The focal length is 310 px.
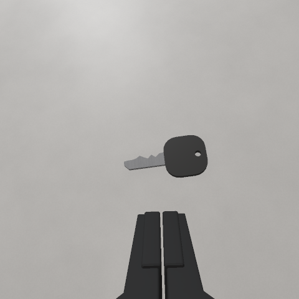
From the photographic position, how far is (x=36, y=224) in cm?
20.0

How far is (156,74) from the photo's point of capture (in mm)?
233

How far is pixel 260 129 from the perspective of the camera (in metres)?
0.21

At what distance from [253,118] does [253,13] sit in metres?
0.09

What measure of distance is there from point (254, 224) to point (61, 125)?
146 millimetres

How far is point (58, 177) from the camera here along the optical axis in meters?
0.21

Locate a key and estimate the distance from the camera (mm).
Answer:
(176, 157), 202 mm

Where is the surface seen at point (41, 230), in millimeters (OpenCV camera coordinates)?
(-68, 51, 198)

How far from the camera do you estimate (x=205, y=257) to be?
0.591 ft

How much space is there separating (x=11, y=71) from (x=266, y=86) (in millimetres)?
196

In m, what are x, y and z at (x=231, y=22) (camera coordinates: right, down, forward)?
(0.064, -0.100, 0.243)

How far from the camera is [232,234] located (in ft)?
0.60

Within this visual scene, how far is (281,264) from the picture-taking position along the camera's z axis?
0.571 feet

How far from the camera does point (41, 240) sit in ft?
0.64
